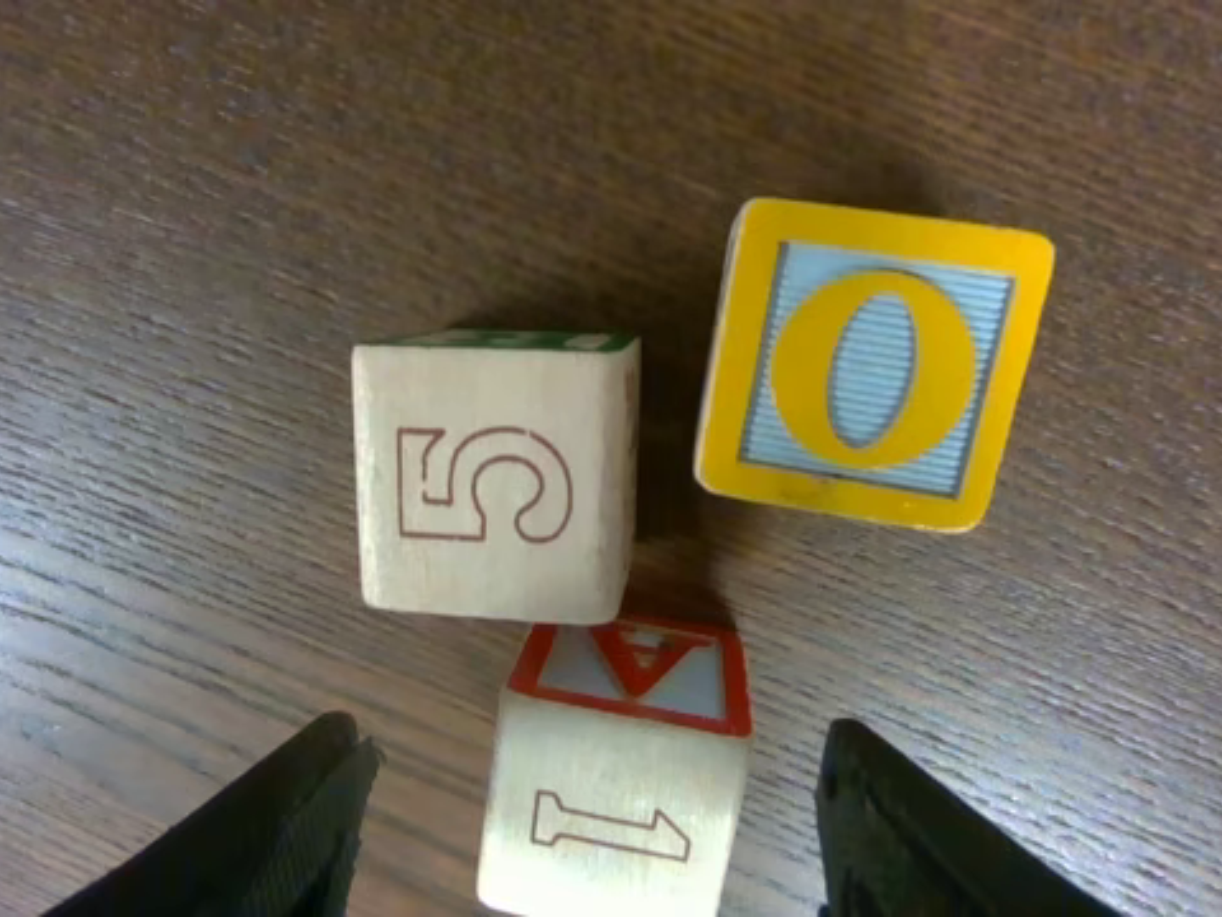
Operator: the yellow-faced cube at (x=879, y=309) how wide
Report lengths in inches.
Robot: around 1.2 inches
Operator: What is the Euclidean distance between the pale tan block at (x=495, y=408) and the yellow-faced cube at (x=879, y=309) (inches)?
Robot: around 1.6 inches
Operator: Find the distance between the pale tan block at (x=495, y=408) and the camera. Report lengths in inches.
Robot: around 3.6 inches
